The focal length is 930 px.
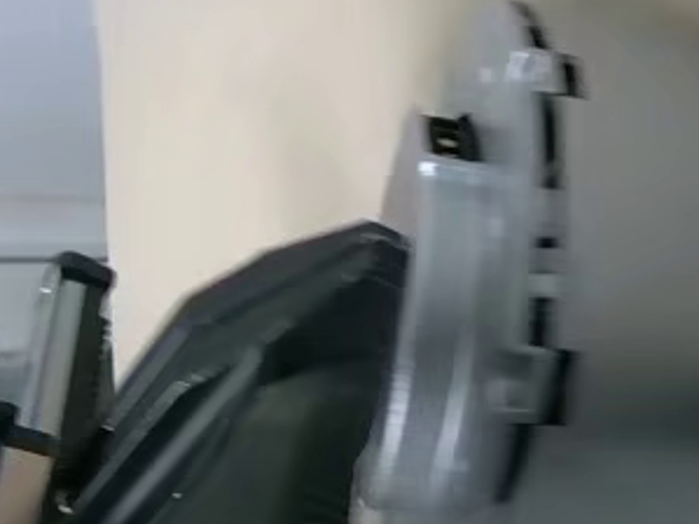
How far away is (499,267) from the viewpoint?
0.302ft

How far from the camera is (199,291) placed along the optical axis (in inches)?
5.09

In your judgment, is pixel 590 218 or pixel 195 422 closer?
pixel 590 218

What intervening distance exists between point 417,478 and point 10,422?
0.265 feet

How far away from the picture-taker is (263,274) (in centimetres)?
12.0

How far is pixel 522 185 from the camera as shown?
9.2 centimetres

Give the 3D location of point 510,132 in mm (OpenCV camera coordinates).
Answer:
(18, -14, 100)

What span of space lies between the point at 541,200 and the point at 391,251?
24mm

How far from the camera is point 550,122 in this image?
0.311ft

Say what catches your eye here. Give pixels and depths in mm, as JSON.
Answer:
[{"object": "motor housing", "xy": [653, 314], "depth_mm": 87}]

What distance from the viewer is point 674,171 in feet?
0.301

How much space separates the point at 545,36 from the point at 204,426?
6.7 centimetres

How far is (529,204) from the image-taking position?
9.0 cm

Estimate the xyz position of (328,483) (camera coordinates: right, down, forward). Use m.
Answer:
(-0.002, 0.019, 0.078)

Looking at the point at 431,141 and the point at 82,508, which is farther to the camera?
the point at 82,508

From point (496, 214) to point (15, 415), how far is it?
95 mm

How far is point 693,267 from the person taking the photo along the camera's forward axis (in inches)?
3.48

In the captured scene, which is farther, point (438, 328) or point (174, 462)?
point (174, 462)
